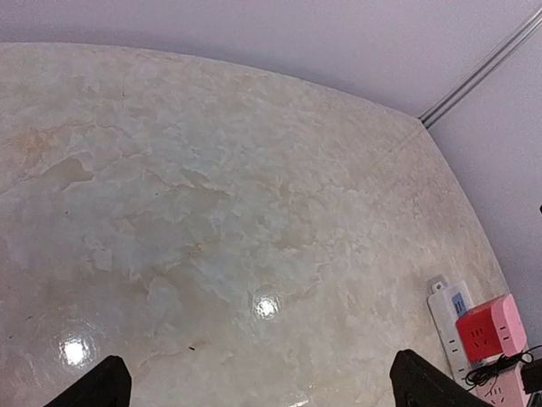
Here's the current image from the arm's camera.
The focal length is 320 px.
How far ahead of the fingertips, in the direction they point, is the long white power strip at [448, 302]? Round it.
About 20 centimeters.
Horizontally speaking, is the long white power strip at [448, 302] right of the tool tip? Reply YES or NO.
YES.
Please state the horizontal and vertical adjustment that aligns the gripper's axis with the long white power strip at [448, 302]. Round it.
Right: 24 centimeters, down: 16 centimeters.
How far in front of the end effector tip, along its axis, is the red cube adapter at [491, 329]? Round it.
About 13 centimeters.
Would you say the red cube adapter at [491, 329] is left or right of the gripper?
Right.
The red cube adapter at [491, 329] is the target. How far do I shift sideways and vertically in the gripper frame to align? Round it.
Right: 27 centimeters, down: 15 centimeters.
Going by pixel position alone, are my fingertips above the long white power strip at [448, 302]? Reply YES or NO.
NO.
